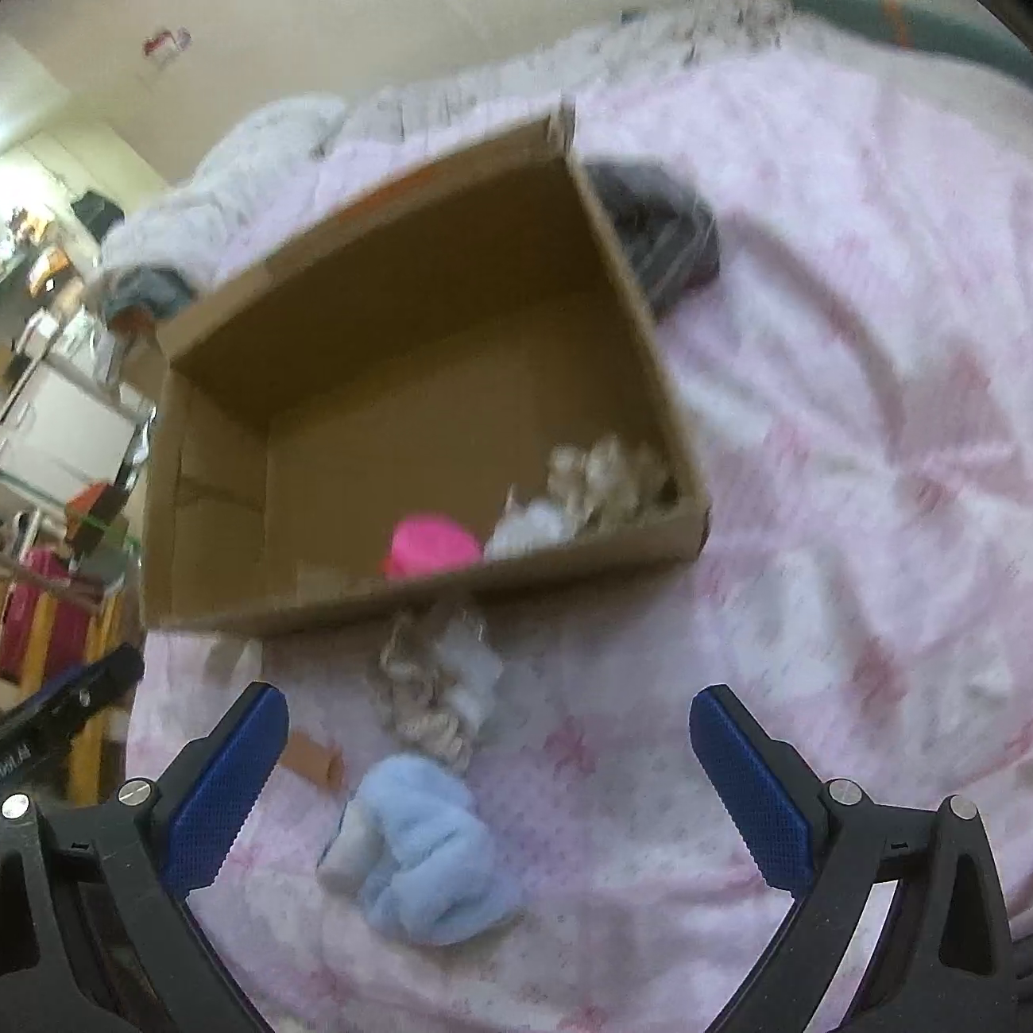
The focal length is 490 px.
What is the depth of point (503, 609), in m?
0.228
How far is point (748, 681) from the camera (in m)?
0.158
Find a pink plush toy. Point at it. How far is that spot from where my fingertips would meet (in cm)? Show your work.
Where the fingertips would meet: pixel (495, 685), depth ≈ 12.9 cm
Pink plush toy: pixel (432, 545), depth ≈ 23.8 cm
Forward = object depth - fingertip depth = 23.8 - 12.9 = 10.9 cm
Right of the fingertips ≈ -3.0 cm
Down from the fingertips ≈ -3.9 cm
Total distance = √(forward² + right² + down²) = √(10.9² + (-3.0)² + (-3.9)²) = 12.0 cm
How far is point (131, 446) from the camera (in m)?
2.148
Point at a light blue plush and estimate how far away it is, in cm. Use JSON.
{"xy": [423, 855], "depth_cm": 14.4}
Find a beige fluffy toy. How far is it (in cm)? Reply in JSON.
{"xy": [428, 691], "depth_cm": 19.9}
